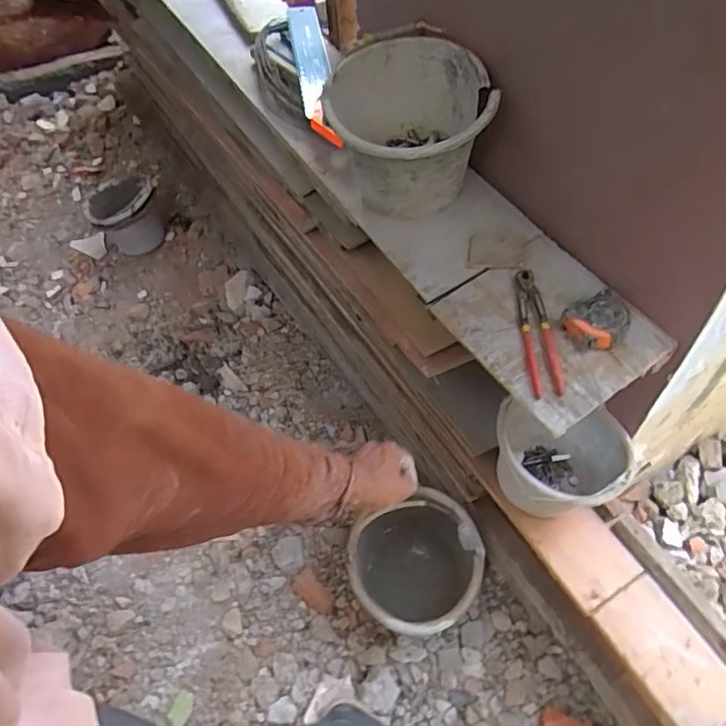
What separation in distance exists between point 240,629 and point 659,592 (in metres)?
0.914

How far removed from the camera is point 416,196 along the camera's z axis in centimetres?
101.6

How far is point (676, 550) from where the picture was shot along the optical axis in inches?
54.04

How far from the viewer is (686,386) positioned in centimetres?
102.4

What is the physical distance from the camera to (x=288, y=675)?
1273 mm

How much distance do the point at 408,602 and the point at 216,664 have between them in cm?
46.5

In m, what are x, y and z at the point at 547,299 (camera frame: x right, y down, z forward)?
(0.310, -0.107, 0.950)

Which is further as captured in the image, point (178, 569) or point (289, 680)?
point (178, 569)

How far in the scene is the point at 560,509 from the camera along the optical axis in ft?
3.573

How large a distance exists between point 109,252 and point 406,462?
1.846 m

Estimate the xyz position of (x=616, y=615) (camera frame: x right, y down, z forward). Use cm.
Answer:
(45.5, 45.3, 101.8)

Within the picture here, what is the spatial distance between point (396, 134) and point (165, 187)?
1540 millimetres

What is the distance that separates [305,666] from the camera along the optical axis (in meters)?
1.282

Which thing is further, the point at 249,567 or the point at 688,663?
the point at 249,567

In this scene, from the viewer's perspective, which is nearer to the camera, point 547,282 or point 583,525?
point 547,282

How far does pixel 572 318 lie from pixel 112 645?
1246mm

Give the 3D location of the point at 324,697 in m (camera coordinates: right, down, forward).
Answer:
(-0.084, 0.725, 1.231)

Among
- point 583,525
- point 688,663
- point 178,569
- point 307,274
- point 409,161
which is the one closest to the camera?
point 409,161

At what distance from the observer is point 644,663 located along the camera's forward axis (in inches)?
38.11

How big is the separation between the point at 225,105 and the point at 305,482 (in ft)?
4.553

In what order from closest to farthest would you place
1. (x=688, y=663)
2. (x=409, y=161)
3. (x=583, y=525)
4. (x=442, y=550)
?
(x=409, y=161) → (x=688, y=663) → (x=583, y=525) → (x=442, y=550)

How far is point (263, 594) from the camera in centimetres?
137.4

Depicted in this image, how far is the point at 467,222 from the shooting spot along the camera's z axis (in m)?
1.056
